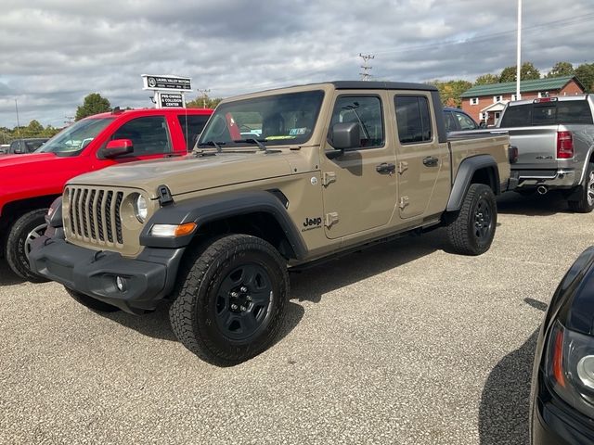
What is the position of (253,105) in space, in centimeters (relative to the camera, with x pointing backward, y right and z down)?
(-443, -39, -106)

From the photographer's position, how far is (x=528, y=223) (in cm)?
738

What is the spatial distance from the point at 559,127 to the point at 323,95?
484 centimetres

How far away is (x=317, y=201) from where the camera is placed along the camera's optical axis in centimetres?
377

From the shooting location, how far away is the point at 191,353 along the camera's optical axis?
3.50 metres

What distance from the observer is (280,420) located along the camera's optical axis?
8.70 feet

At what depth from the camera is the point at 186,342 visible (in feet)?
10.00

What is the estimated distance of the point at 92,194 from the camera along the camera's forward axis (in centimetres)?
341

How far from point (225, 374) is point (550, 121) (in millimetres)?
7918

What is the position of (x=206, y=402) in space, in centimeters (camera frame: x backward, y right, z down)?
(-286, -53, 105)

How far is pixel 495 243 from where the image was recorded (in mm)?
6230

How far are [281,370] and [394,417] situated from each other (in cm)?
85

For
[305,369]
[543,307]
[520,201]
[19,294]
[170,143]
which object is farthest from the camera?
[520,201]

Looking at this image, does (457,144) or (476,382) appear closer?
(476,382)

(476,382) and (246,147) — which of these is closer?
(476,382)

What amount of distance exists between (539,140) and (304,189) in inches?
207

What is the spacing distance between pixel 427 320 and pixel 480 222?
2261 mm

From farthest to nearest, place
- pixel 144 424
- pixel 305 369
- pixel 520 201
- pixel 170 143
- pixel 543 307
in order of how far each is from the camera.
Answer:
pixel 520 201, pixel 170 143, pixel 543 307, pixel 305 369, pixel 144 424

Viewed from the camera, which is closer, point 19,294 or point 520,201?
point 19,294

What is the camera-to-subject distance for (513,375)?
296 centimetres

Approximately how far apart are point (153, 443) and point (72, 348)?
4.97 feet

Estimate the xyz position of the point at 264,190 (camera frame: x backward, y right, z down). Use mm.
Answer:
(-3479, -227, -227)

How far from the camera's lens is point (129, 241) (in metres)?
3.07
